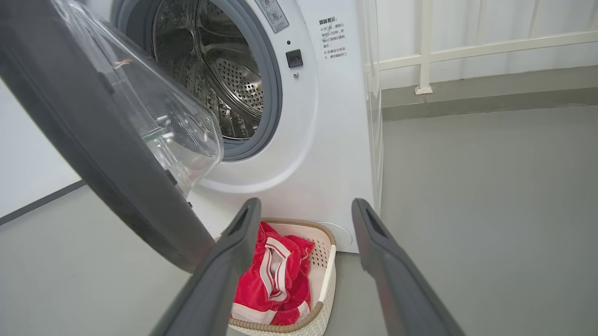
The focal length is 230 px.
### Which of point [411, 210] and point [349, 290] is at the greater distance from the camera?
point [411, 210]

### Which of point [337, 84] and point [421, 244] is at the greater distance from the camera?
point [421, 244]

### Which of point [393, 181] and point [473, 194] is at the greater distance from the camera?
point [393, 181]

